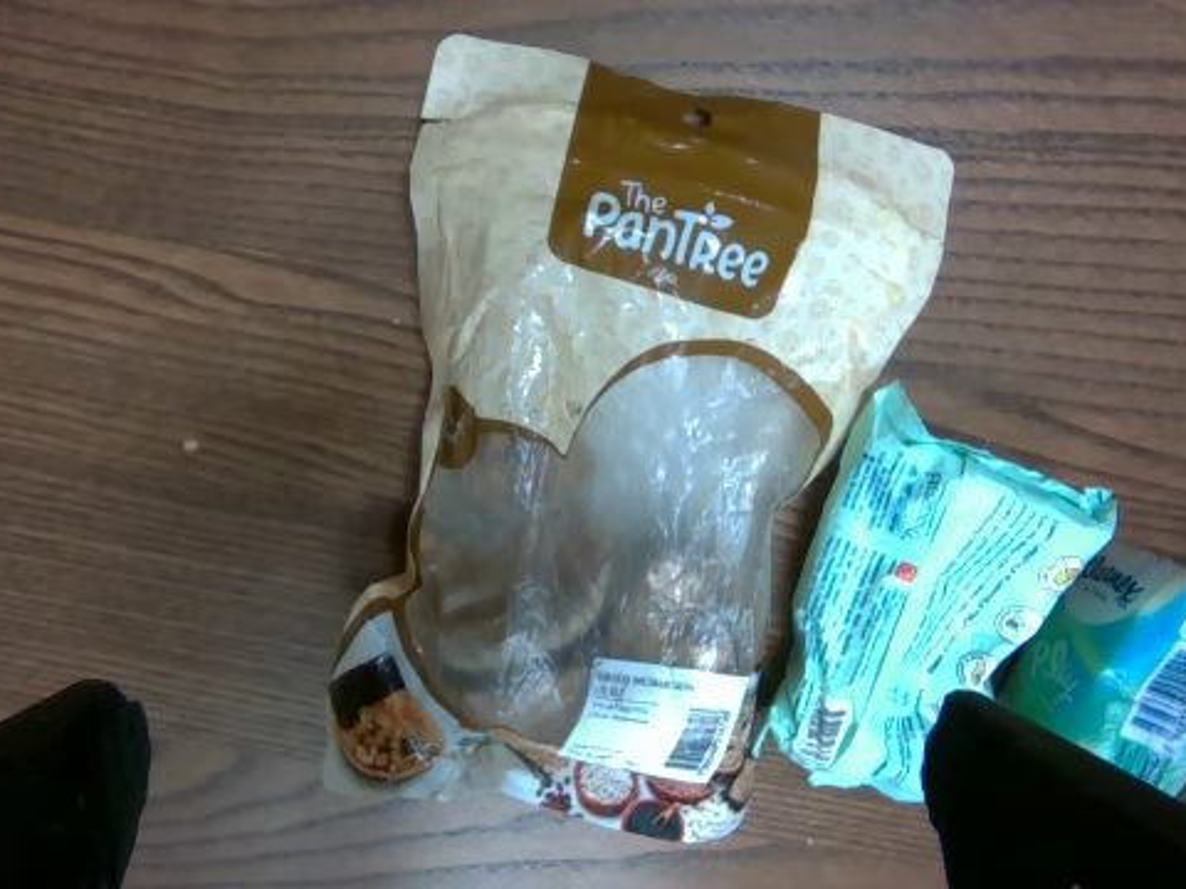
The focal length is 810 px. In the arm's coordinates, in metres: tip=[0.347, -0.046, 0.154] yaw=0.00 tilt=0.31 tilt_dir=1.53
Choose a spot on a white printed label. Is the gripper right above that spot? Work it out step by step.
White printed label: at (656, 724)
Spot straight below the gripper: (514, 506)
Gap right in the picture ≈ 0.042 m
Gap up in the picture ≈ -0.064 m
Picture right, in the arm's axes = (cos(yaw), sin(yaw)) = (cos(0.00), sin(0.00)) = (1.000, 0.000)
Picture up, in the arm's axes = (-sin(yaw), cos(yaw)) = (0.000, 1.000)
Move = gap right × picture right + gap up × picture up = 0.042 × (1.000, 0.000) + (-0.064) × (0.000, 1.000) = (0.042, -0.064) m
New position = tip + move = (0.347, -0.046) + (0.042, -0.064) = (0.389, -0.110) m
Distance to move = √(0.042² + (-0.064)²) = 0.077 m
Lined up (within 0.02 m)? 0.077 ≥ 0.02, so no
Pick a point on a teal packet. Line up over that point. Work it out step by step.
Teal packet: at (957, 539)
Spot straight below the gripper: (514, 506)
Gap right in the picture ≈ 0.125 m
Gap up in the picture ≈ -0.009 m
Picture right, in the arm's axes = (cos(yaw), sin(yaw)) = (cos(0.00), sin(0.00)) = (1.000, 0.000)
Picture up, in the arm's axes = (-sin(yaw), cos(yaw)) = (0.000, 1.000)
Move = gap right × picture right + gap up × picture up = 0.125 × (1.000, 0.000) + (-0.009) × (0.000, 1.000) = (0.125, -0.009) m
New position = tip + move = (0.347, -0.046) + (0.125, -0.009) = (0.472, -0.055) m
Distance to move = √(0.125² + (-0.009)²) = 0.125 m
Lined up before the move (within 0.02 m)? 0.125 ≥ 0.02, so no
